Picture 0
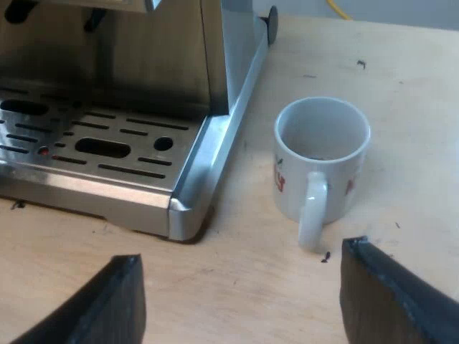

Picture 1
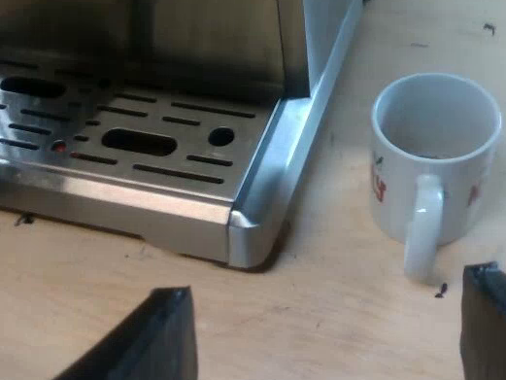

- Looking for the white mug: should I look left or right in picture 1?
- right
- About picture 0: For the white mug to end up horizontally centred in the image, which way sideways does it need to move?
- left
